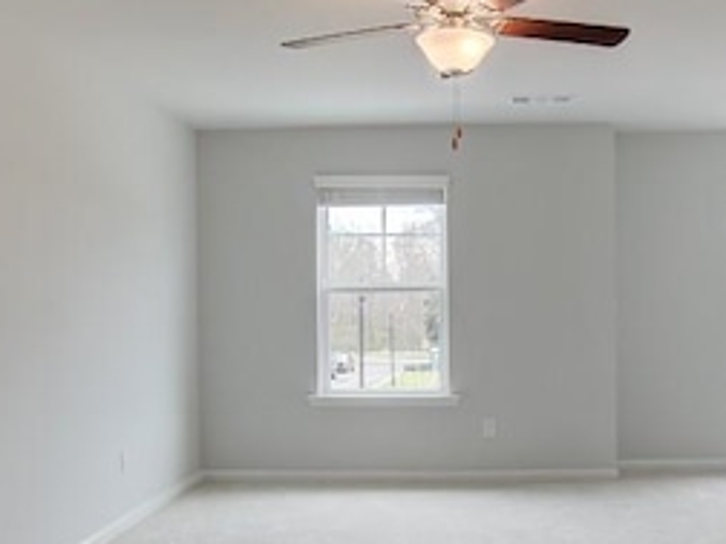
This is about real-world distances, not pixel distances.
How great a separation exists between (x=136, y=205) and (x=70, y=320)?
1.09m

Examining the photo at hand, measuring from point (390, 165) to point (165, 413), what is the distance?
2186 mm

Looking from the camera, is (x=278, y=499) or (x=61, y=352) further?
(x=278, y=499)

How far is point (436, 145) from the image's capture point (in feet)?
20.6

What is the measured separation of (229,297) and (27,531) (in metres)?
2.61

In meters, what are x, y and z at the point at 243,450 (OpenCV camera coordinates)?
(-0.80, 1.22, 6.34)

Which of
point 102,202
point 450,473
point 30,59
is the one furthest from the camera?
point 450,473

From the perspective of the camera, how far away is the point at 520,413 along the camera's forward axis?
613cm

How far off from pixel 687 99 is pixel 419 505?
9.51 feet

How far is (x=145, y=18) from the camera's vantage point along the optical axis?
398 centimetres

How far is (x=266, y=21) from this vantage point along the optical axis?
13.1ft

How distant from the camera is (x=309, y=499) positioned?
223 inches

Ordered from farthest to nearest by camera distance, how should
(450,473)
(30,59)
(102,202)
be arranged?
1. (450,473)
2. (102,202)
3. (30,59)

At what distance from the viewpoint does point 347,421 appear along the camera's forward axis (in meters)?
6.28

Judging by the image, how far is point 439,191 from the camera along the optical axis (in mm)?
6271

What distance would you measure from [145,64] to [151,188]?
104 centimetres

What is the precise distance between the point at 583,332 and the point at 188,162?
286cm

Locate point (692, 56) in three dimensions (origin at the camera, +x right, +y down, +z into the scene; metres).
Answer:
(1.62, -1.06, 4.47)

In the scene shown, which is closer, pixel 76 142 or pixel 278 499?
pixel 76 142

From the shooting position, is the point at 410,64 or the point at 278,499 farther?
the point at 278,499

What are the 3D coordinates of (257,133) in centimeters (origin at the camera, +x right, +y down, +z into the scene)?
(-69, -93, 641)

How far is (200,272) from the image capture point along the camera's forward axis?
6.43 meters

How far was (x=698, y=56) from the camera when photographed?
4.47 meters
